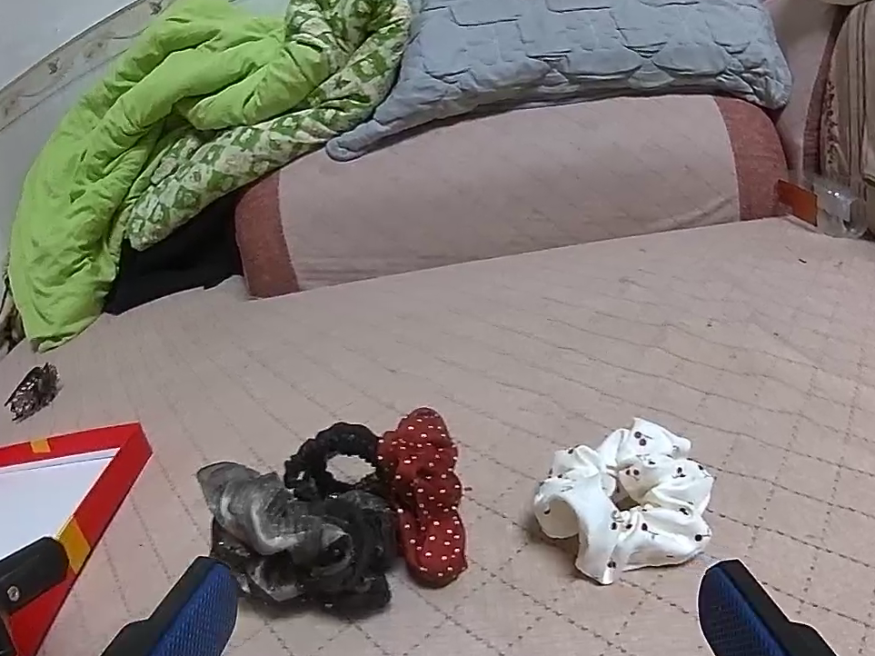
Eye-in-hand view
If the image were flipped vertically, which would be further left, the red checked scrunchie seen at (414, 456) or the cream cherry-print scrunchie seen at (647, 464)? the red checked scrunchie
Viewing this image upside down (turned, not mirrored), which side of the red checked scrunchie seen at (414, 456) is the cream cherry-print scrunchie seen at (647, 464) on, right or left? left
